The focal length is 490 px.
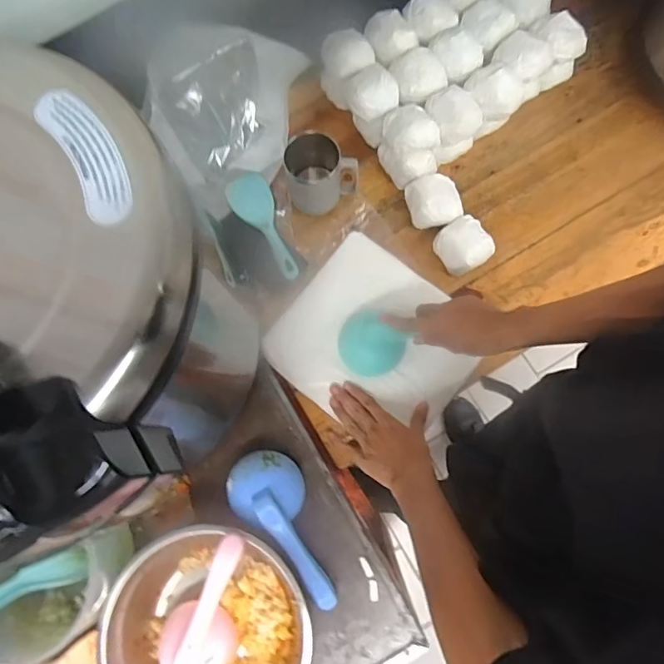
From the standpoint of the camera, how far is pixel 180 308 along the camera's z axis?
1.473 feet

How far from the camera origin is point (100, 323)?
82.7cm

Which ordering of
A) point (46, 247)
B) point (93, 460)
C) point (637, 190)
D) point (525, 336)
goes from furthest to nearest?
point (637, 190) > point (46, 247) > point (525, 336) > point (93, 460)

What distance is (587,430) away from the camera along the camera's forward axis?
0.348 meters

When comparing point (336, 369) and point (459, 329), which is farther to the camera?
point (336, 369)

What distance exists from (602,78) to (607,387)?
2.359 ft

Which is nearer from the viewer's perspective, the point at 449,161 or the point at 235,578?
the point at 235,578

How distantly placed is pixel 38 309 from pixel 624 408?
31.78 inches

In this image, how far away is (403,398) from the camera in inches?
27.84

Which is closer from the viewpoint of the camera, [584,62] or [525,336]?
[525,336]

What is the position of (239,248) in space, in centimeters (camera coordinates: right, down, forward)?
(-14.8, -13.4, 77.8)

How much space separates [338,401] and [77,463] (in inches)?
17.48

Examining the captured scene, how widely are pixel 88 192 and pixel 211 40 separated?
43.5 centimetres

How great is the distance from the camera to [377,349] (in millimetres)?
696

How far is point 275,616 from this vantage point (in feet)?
1.920

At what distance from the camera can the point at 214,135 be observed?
2.498 ft

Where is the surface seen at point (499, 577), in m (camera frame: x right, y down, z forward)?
(0.137, 0.201, 0.398)

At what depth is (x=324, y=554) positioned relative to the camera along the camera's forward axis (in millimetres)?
627

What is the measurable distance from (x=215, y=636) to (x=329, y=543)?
0.546 ft

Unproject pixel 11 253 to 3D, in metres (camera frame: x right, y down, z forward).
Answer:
(-0.459, -0.113, 0.697)

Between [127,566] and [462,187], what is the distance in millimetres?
709

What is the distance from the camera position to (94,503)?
29.4cm

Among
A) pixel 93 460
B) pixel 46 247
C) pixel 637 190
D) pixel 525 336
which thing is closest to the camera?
pixel 93 460
